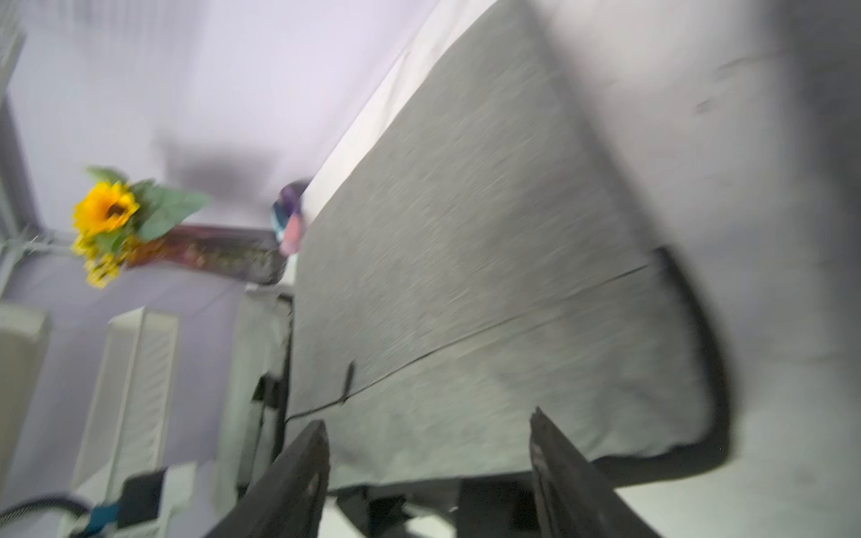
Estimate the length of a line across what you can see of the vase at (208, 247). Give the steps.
Physical size ≈ 7.8 cm
Edges: (205, 272), (212, 226)
Apparent size = √((212 - 205)² + (272 - 226)²) = 47 px
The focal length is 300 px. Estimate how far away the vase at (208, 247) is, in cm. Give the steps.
Depth = focal length · physical size / apparent size = 300 · 7.8 / 47 = 49.8 cm
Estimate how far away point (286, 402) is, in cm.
43.6
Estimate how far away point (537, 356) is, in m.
0.157
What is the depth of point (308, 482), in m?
0.081
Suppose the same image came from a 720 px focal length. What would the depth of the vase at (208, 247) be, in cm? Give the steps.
Depth = focal length · physical size / apparent size = 720 · 7.8 / 47 = 119.5 cm
